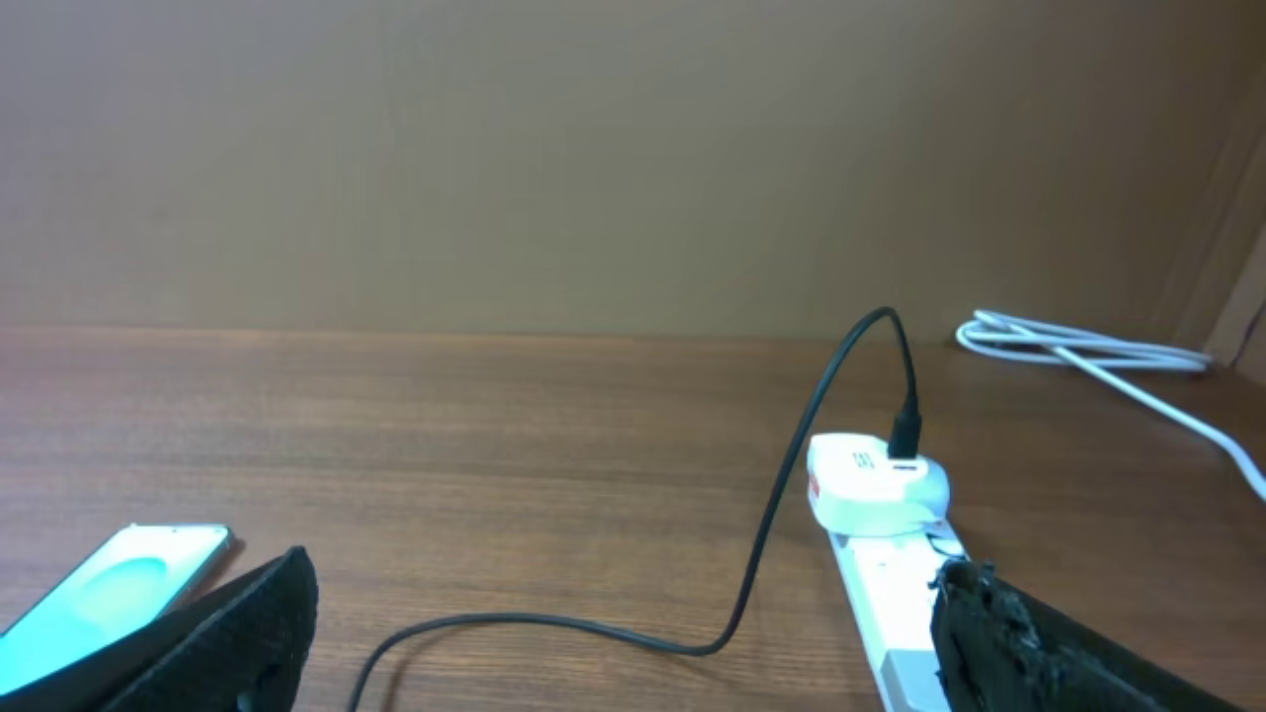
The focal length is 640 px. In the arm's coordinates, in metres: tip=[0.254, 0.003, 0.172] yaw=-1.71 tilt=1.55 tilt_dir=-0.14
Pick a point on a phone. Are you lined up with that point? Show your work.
Phone: at (151, 562)
Spot straight below the gripper: below the image
Error right in the image ≈ -0.257 m
Error up in the image ≈ 0.188 m
Image right, in the arm's axes = (cos(yaw), sin(yaw)) = (cos(-1.71), sin(-1.71)) = (-0.139, -0.990)
Image up, in the arm's axes = (-sin(yaw), cos(yaw)) = (0.990, -0.139)
Move = error right × image right + error up × image up = -0.257 × (-0.139, -0.990) + 0.188 × (0.990, -0.139) = (0.222, 0.228) m
New position = tip + move = (0.254, 0.003) + (0.222, 0.228) = (0.476, 0.231) m
Length of the move = √(0.222² + 0.228²) = 0.318 m
Lined up (within 0.02 m)? 0.318 ≥ 0.02, so no
